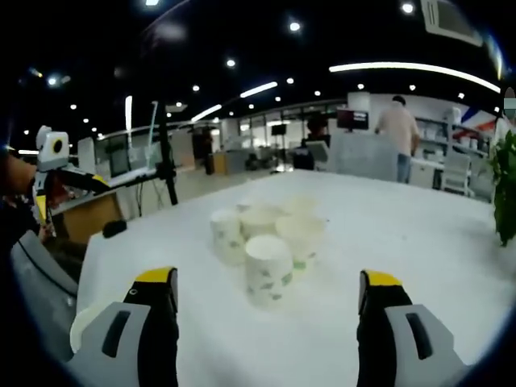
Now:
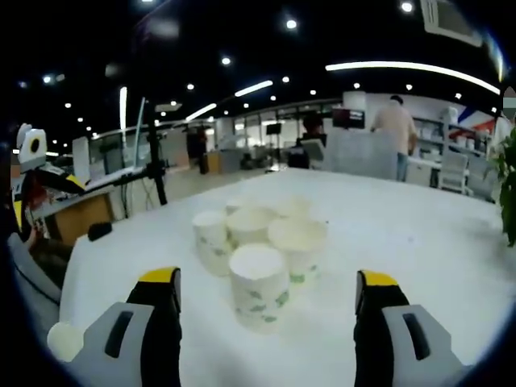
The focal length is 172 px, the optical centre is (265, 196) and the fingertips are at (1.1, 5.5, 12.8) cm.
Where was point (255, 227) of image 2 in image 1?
[265, 222]
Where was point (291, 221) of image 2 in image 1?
[296, 218]
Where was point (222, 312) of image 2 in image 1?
[234, 297]
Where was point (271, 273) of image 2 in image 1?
[278, 257]
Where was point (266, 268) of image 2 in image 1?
[275, 252]
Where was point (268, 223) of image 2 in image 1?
[276, 219]
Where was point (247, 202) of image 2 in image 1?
[256, 202]
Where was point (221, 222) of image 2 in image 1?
[235, 219]
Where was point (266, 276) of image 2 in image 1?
[275, 258]
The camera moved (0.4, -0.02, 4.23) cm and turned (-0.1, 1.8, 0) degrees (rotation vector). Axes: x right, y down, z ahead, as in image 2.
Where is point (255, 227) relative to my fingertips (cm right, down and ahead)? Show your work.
Same point in image 1: (265, 222)
Lens distortion: small
With the camera's turn undone = (265, 222) rotated by (0.1, -1.8, 0) degrees = (260, 222)
Shift in x = 260 - 255 = 5 px, too small to triangulate
Estimated depth ≈ 20.5 cm
Right of the camera = (x - centre x) × depth / focal length = (255 - 265) × 20.5 / 172 = -1.2 cm
Down from the camera = (y - centre y) × depth / focal length = (227 - 196) × 20.5 / 172 = 3.7 cm
Offset = (right, down, depth) - fingertips = (-1.2, 3.7, 20.5) - (1.1, 5.5, 12.8) = (-2.3, -1.8, 7.7) cm
Would the fingertips close on that exact spot? no
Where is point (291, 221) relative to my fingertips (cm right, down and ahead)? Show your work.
Same point in image 1: (296, 218)
Lens distortion: small
With the camera's turn undone = (296, 218) rotated by (0.1, -1.8, 0) degrees = (290, 218)
Shift in y = 218 - 221 = -3 px, too small to triangulate
Estimated depth ≈ 21.3 cm
Right of the camera = (x - centre x) × depth / focal length = (291 - 265) × 21.3 / 172 = 3.2 cm
Down from the camera = (y - centre y) × depth / focal length = (221 - 196) × 21.3 / 172 = 3.1 cm
Offset = (right, down, depth) - fingertips = (3.2, 3.1, 21.3) - (1.1, 5.5, 12.8) = (2.1, -2.4, 8.5) cm
Would the fingertips close on that exact spot? no
